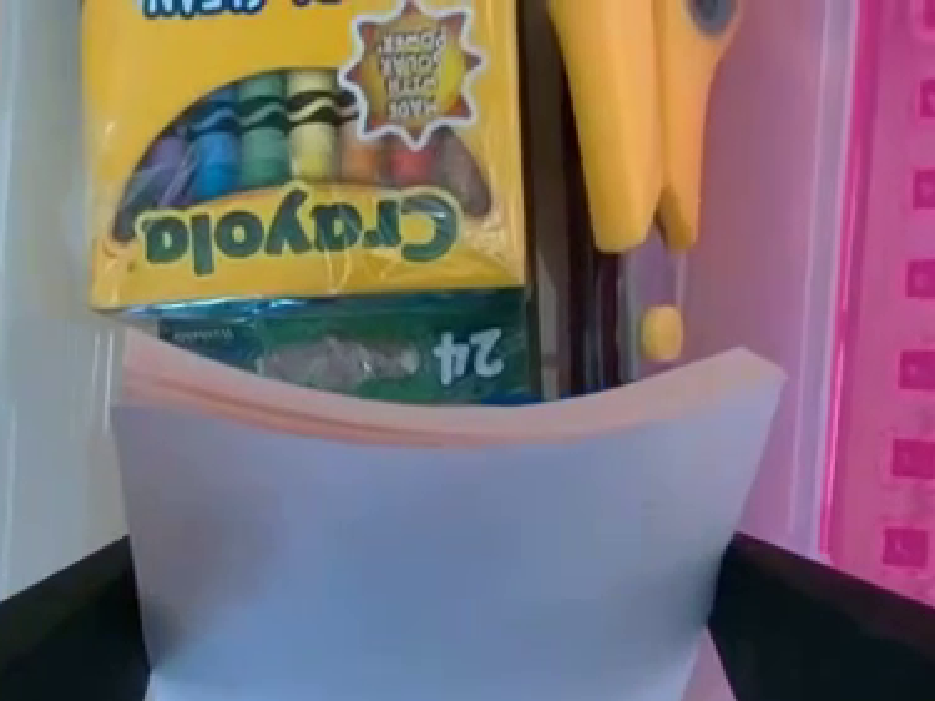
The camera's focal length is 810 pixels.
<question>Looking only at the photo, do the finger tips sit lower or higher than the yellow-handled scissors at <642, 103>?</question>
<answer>In the photo, the finger tips appear lower than the yellow-handled scissors at <642, 103>.</answer>
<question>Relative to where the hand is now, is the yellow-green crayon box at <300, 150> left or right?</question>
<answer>To center on the yellow-green crayon box at <300, 150>, the arm must translate left.</answer>
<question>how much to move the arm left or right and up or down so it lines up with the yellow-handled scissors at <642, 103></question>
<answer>To point right at the yellow-handled scissors at <642, 103>, I need to shift 3.5 centimeters right and 6.3 centimeters up.</answer>
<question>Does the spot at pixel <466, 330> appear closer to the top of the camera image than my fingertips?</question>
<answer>Yes.</answer>
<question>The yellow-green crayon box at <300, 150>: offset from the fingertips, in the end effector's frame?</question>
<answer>In the end effector's own frame, reaching the yellow-green crayon box at <300, 150> takes a move of 1.9 centimeters left, 5.5 centimeters up and 3.4 centimeters forward.</answer>
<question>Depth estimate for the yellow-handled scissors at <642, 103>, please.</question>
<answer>As far as I can tell, the yellow-handled scissors at <642, 103> are 12.7 centimeters from the camera.</answer>
